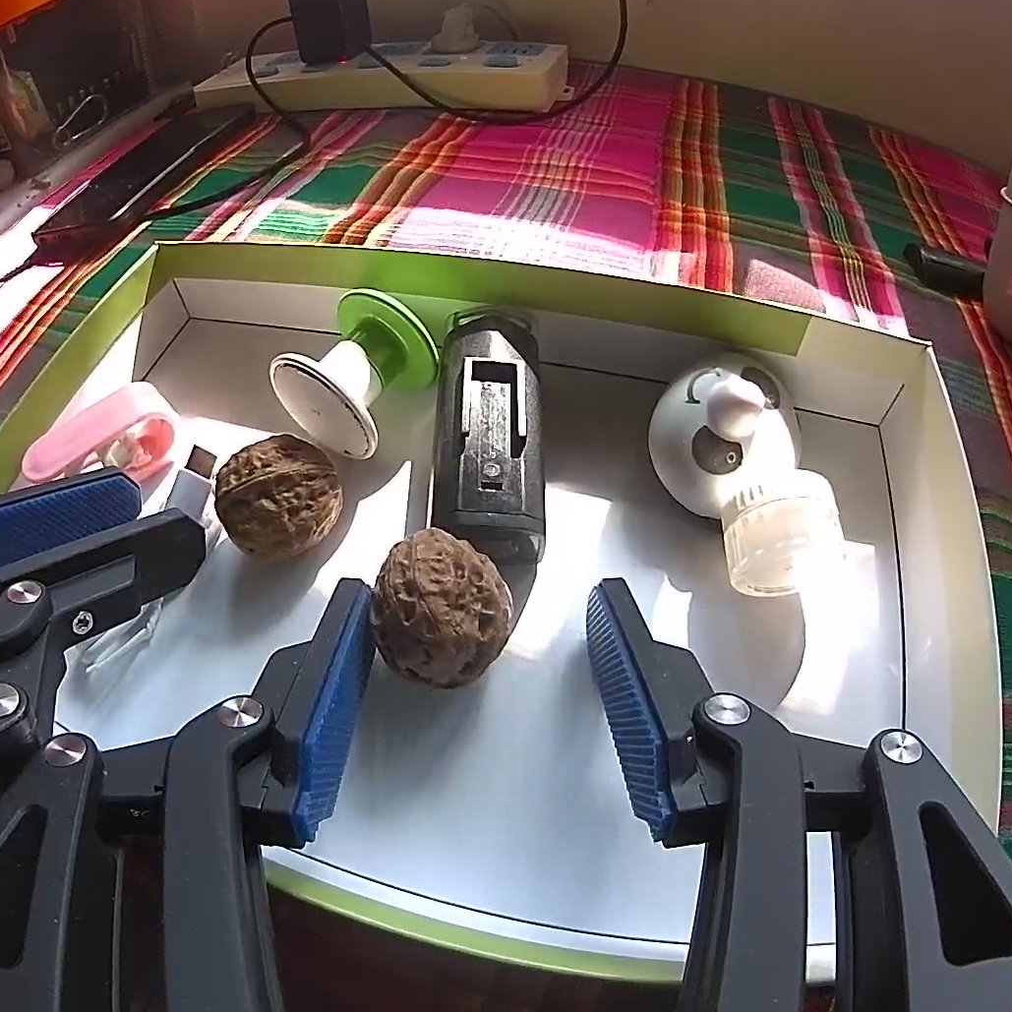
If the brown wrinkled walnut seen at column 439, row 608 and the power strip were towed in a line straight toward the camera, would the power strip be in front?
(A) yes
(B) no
(B)
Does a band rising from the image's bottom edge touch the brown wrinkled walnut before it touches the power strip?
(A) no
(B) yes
(B)
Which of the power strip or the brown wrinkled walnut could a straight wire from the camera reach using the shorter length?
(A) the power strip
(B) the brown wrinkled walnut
(B)
